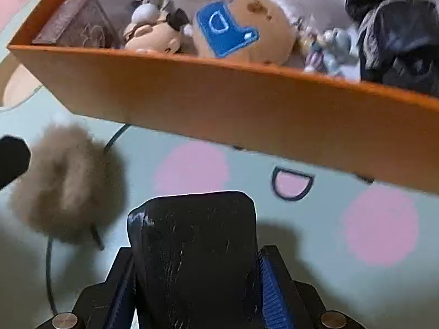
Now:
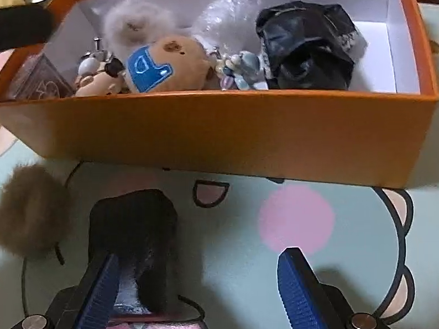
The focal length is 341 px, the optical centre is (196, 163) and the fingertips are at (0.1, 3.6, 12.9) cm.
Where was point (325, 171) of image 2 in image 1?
[417, 179]
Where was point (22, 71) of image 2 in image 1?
[65, 10]
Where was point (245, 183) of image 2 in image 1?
[330, 178]
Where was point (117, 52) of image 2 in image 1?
[178, 2]
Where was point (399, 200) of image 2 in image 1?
out of view
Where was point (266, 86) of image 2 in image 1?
[358, 73]
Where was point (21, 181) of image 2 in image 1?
[55, 146]
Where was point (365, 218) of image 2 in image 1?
out of view
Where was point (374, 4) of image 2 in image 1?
out of view
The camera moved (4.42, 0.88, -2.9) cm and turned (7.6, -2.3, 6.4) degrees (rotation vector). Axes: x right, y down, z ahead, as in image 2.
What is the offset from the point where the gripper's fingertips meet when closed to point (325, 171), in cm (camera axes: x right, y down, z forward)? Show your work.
Match in image 1: (417, 179)
Lens distortion: too large to triangulate
Estimated depth: about 14.9 cm
Right of the camera: about 5.9 cm
Down from the camera: about 0.4 cm
From the fingertips = (right, down, depth) - fingertips = (5.9, 0.4, 14.9) - (0.1, 3.6, 12.9) = (5.8, -3.2, 2.0) cm
If I closed now, would that point be between the fingertips? no
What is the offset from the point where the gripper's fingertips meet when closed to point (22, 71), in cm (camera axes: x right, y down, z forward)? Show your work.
Match in image 1: (65, 10)
Lens distortion: too large to triangulate
Estimated depth: about 20.1 cm
Right of the camera: about -11.6 cm
Down from the camera: about -6.2 cm
From the fingertips = (right, down, depth) - fingertips = (-11.6, -6.2, 20.1) - (0.1, 3.6, 12.9) = (-11.7, -9.8, 7.2) cm
If I closed now, would that point be between the fingertips? no
